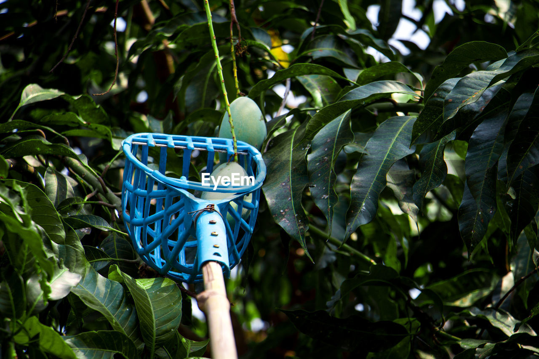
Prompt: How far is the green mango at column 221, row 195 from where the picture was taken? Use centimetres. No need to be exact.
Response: 85

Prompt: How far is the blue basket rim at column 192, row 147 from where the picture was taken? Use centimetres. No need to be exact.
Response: 88

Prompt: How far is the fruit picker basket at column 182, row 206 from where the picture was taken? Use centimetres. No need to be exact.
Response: 83

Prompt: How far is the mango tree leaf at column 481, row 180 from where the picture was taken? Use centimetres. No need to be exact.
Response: 89

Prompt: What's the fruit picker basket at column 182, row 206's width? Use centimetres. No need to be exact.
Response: 18

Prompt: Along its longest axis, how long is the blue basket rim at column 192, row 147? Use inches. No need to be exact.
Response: 7

